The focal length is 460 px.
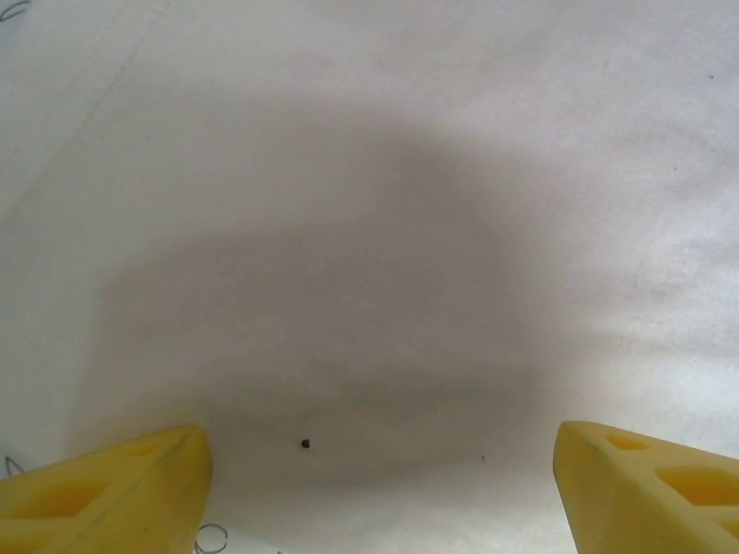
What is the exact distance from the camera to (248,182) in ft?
0.322

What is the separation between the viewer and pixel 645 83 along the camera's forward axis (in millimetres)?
114

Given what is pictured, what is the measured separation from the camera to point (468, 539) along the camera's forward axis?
10.7 centimetres

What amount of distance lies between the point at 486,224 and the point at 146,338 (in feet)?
0.258

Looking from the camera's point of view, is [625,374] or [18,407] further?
[625,374]

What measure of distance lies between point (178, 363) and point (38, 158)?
5.0 centimetres

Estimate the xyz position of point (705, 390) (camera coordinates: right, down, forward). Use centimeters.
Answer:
(8.7, 3.0, 11.8)

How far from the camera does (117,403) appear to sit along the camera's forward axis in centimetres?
9.4

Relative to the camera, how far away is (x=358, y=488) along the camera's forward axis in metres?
0.103

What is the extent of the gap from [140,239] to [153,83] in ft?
0.107

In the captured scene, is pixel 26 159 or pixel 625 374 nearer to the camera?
pixel 26 159

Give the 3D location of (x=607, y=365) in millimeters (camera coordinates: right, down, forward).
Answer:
(59, 22, 113)

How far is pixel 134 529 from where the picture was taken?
0.067 meters

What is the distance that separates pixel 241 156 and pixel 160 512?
0.226 ft

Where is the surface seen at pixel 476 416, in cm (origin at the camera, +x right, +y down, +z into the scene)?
(2.5, 3.3, 10.7)

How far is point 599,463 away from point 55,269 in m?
0.108

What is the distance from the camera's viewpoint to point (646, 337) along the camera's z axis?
115 mm

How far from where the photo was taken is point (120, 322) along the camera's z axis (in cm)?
9.4

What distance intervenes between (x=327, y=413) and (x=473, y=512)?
42 millimetres

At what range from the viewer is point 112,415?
9.4 cm
